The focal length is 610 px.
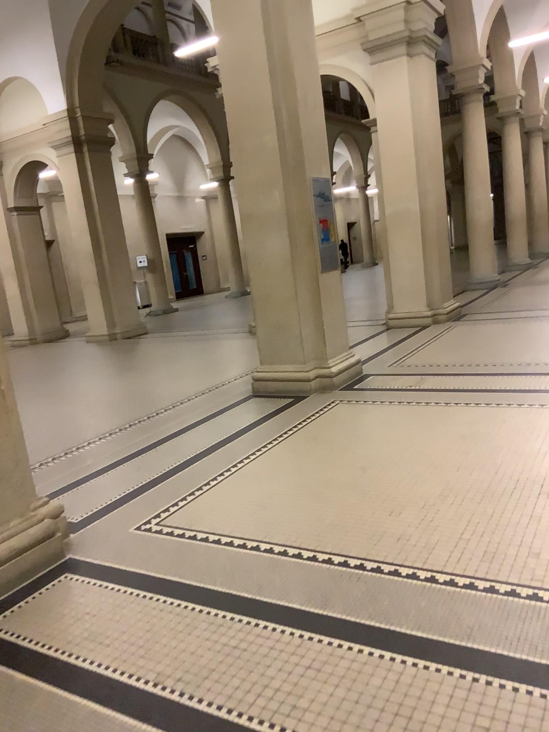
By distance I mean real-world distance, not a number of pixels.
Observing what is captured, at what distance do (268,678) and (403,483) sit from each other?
5.56ft

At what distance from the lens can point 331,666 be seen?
6.83 feet

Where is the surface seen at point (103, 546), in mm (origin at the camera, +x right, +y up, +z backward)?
(-902, -997, -3211)

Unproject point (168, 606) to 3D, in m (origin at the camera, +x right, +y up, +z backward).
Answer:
(-0.45, -1.06, -2.58)

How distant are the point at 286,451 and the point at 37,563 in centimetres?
185

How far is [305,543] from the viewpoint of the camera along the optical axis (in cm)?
296

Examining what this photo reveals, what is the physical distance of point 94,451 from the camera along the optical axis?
4.81m

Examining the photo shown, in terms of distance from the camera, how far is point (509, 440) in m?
3.96

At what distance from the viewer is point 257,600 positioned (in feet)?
8.30

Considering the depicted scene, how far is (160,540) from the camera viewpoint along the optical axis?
319 cm

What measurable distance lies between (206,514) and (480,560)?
1523mm

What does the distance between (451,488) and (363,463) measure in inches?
27.6

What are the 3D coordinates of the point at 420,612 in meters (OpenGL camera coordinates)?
(0.56, -0.97, -2.31)

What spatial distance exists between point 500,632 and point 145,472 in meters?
2.71

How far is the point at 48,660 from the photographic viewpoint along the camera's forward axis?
232 cm

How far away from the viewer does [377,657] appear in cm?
209

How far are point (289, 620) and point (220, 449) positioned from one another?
2.27 metres

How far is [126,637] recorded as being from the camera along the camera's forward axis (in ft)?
7.87
